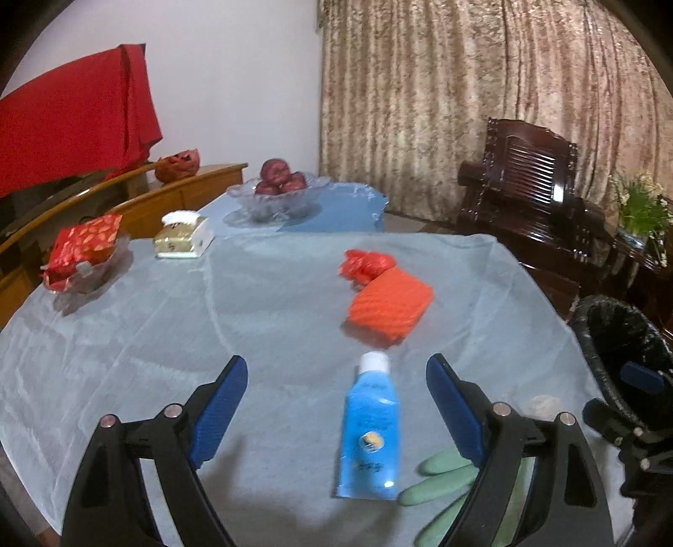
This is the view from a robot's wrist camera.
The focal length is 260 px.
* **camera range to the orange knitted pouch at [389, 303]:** 10.4 inches.
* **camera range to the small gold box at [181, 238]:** 17.1 inches.
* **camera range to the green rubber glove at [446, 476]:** 5.6 inches.
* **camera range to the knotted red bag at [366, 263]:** 13.9 inches.
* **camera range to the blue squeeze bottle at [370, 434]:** 7.0 inches.
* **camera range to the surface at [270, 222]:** 23.6 inches.
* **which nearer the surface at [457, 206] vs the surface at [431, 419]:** The surface at [431, 419].
